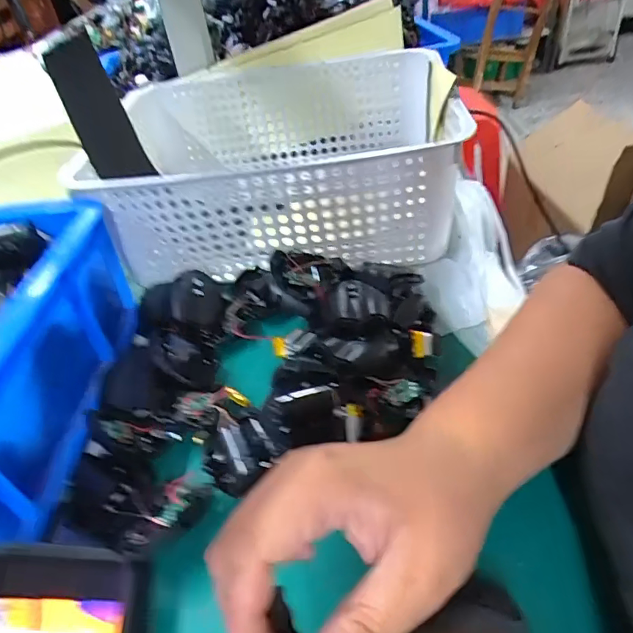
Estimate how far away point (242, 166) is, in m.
0.466
